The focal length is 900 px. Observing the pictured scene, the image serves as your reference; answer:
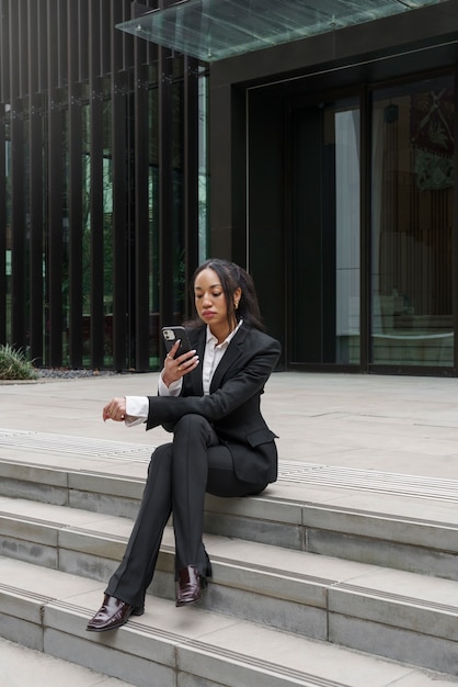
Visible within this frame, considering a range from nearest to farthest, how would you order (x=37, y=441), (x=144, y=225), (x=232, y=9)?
(x=37, y=441)
(x=232, y=9)
(x=144, y=225)

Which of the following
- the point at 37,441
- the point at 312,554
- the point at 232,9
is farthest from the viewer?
the point at 232,9

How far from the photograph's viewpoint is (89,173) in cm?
1656

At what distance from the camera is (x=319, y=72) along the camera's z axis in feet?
42.3

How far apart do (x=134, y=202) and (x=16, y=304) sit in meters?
3.68

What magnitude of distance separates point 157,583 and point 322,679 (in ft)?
4.09

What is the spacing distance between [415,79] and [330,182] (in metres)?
2.01

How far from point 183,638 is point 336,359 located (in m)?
10.2

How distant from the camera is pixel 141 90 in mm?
15461

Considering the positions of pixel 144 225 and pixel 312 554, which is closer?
pixel 312 554

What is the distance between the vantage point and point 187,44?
43.6 ft

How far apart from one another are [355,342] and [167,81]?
17.9ft

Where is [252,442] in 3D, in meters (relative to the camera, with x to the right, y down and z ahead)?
(0.12, 0.49, 4.43)

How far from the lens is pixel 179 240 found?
15.3 m

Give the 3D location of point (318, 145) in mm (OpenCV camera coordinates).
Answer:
(1381, -3058, 13922)

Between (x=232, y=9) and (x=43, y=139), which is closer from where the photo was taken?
(x=232, y=9)

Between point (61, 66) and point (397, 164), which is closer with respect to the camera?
point (397, 164)

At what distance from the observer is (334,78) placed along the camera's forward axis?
42.7 ft

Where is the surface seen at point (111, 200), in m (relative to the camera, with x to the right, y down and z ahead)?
(-2.11, -2.56, 16.09)

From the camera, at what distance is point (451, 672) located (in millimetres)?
3381

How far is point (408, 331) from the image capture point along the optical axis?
510 inches

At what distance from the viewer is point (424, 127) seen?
12.8m

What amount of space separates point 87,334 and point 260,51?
6159 millimetres
